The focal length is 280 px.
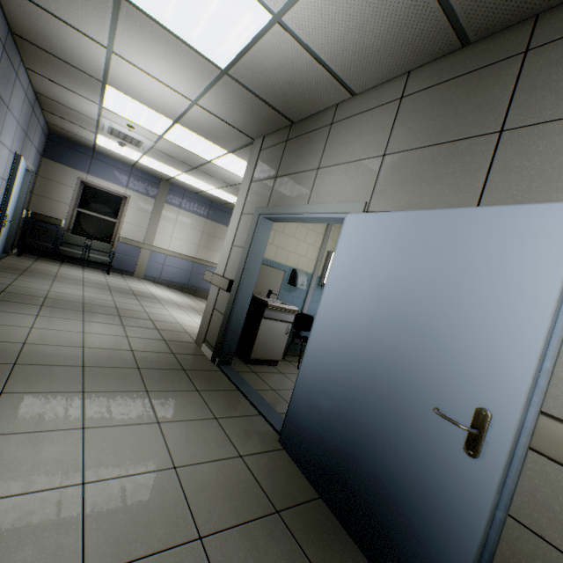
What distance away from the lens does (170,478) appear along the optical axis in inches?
68.7

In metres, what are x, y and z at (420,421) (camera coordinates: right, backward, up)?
(0.74, -1.49, -0.74)

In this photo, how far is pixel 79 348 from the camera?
3084 mm

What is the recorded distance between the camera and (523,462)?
119 centimetres

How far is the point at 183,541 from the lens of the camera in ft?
4.57

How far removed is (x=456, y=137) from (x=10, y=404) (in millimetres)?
3562

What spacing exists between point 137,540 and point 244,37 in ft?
11.6

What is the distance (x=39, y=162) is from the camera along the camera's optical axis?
7.20 m

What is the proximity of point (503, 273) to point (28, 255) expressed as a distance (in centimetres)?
989

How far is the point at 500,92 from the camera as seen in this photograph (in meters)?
1.73

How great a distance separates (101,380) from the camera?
2.59 meters

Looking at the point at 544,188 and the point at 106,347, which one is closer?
the point at 544,188

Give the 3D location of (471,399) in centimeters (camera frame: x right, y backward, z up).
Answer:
(90, -133, -56)

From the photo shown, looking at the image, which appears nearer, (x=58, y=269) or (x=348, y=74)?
(x=348, y=74)

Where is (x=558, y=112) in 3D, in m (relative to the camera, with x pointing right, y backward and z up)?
(1.46, -1.48, 0.89)

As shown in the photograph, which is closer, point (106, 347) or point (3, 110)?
point (106, 347)

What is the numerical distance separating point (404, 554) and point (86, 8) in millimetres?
4808

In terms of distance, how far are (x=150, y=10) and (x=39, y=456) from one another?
11.4 ft

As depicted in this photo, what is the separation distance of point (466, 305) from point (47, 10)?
4628 mm

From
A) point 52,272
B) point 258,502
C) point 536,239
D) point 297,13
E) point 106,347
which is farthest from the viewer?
point 52,272

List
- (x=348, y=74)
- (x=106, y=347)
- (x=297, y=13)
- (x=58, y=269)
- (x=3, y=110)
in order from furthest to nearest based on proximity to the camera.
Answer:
(x=58, y=269) → (x=3, y=110) → (x=106, y=347) → (x=348, y=74) → (x=297, y=13)

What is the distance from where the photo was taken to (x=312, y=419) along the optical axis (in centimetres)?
214

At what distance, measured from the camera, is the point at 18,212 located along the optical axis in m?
6.73
